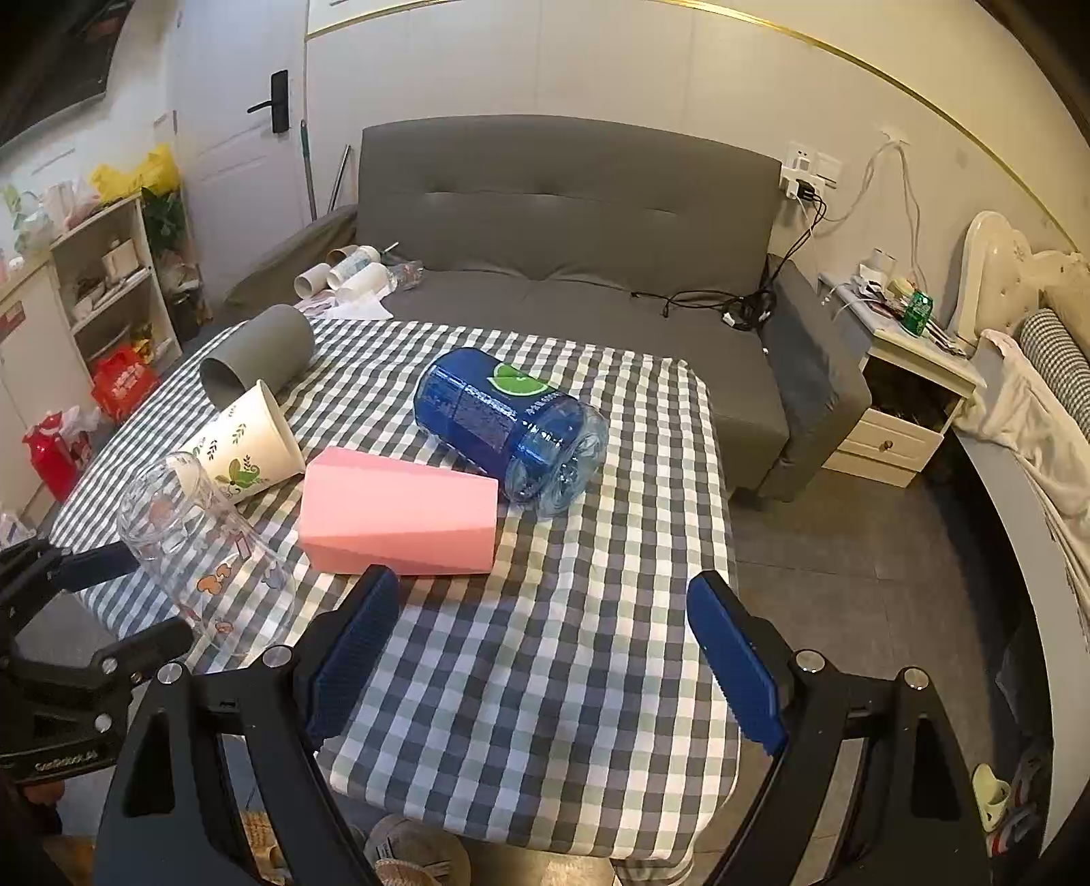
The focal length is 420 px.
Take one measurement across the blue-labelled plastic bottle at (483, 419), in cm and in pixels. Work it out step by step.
Actual size ~ 11.9 cm
Edges: (417, 386), (592, 474)
Size in the image = sqrt((592 - 417)**2 + (474 - 386)**2) = 196 px
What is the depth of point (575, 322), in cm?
85.8
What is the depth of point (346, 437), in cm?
29.0
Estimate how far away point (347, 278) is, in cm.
92.4
